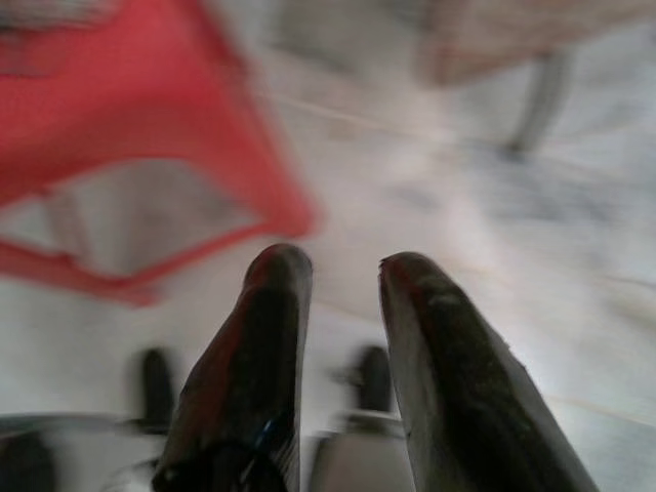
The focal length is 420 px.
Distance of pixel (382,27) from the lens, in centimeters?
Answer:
77.4 centimeters
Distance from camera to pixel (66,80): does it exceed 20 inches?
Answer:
no
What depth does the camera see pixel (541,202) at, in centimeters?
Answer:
61.0 centimeters
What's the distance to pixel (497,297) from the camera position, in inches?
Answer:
23.6 inches
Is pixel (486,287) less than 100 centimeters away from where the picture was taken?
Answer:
yes
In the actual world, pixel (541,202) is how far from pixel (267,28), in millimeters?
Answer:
589 millimeters
